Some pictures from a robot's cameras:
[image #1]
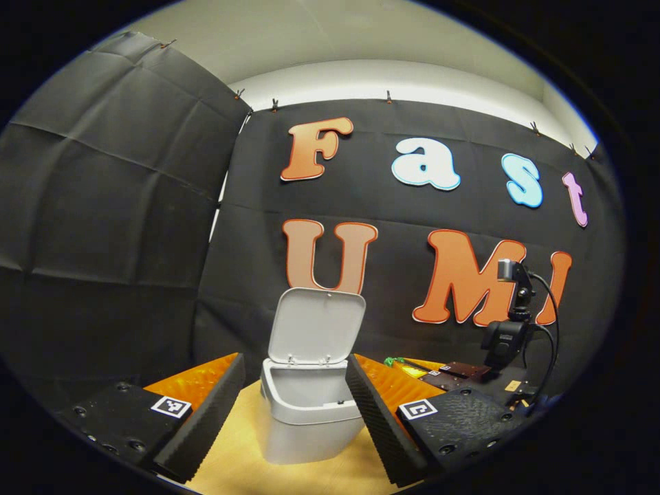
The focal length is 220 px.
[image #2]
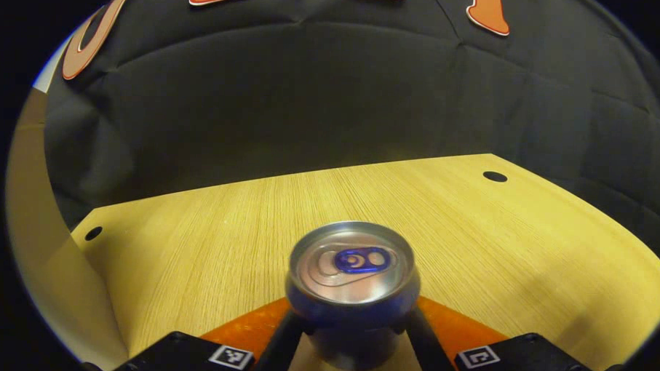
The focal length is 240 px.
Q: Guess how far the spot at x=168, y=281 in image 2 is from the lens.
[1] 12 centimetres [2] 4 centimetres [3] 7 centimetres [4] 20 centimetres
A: [4] 20 centimetres
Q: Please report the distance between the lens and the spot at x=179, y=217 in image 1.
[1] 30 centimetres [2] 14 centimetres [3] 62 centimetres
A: [3] 62 centimetres
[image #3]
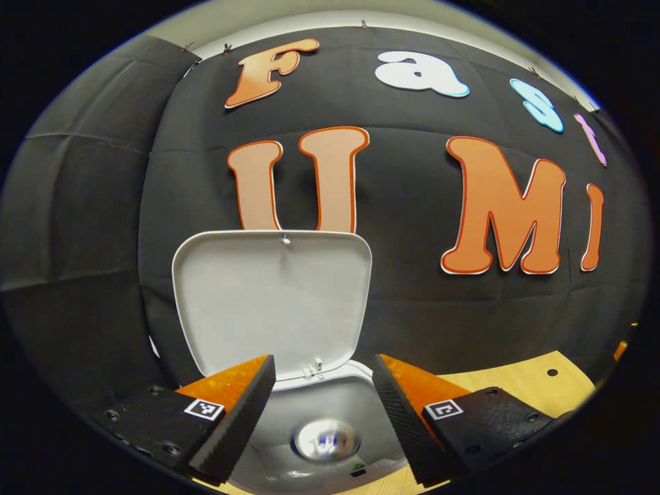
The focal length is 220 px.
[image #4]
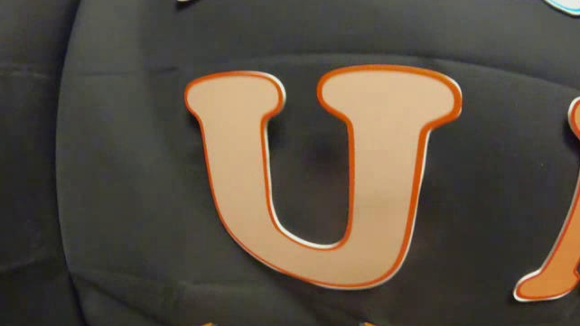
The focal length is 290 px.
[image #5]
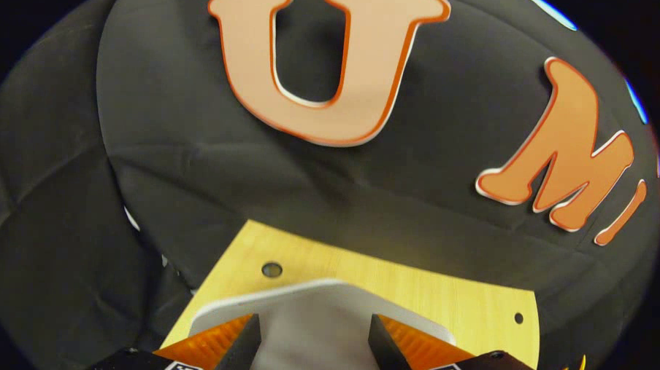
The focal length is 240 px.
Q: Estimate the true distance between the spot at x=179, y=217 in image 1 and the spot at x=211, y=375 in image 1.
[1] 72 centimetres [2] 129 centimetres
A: [1] 72 centimetres
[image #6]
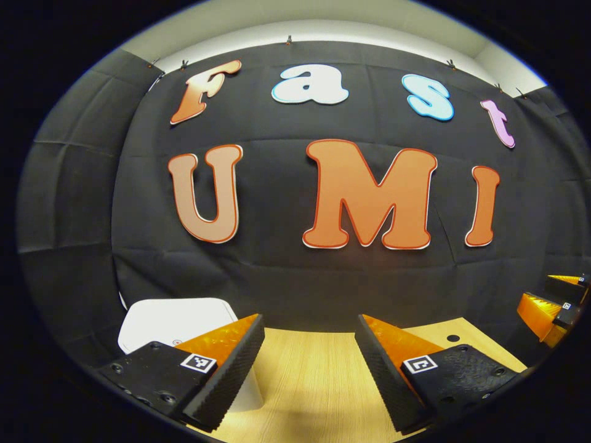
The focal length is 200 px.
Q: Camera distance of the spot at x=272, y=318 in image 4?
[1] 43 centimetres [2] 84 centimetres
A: [1] 43 centimetres
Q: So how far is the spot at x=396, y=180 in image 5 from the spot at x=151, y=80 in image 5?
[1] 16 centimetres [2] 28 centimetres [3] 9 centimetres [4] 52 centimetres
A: [4] 52 centimetres
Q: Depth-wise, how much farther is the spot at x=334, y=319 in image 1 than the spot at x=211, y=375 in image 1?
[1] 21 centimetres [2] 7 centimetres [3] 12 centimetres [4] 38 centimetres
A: [4] 38 centimetres
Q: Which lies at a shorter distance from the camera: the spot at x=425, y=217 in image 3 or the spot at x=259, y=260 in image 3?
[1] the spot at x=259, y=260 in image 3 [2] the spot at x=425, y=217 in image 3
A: [1] the spot at x=259, y=260 in image 3
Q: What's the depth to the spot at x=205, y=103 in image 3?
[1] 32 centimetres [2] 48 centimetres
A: [2] 48 centimetres
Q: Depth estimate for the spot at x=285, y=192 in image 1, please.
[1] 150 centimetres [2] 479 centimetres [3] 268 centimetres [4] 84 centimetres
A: [4] 84 centimetres
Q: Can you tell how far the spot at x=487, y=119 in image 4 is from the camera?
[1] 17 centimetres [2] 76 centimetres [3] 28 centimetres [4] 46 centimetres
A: [3] 28 centimetres
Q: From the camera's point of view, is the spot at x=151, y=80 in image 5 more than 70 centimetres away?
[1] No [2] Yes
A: [1] No
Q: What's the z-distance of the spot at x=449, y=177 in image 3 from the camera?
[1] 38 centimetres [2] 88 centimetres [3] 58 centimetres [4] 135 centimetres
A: [1] 38 centimetres
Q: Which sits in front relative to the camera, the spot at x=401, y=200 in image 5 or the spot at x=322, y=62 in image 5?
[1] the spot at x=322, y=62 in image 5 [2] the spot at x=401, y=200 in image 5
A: [1] the spot at x=322, y=62 in image 5
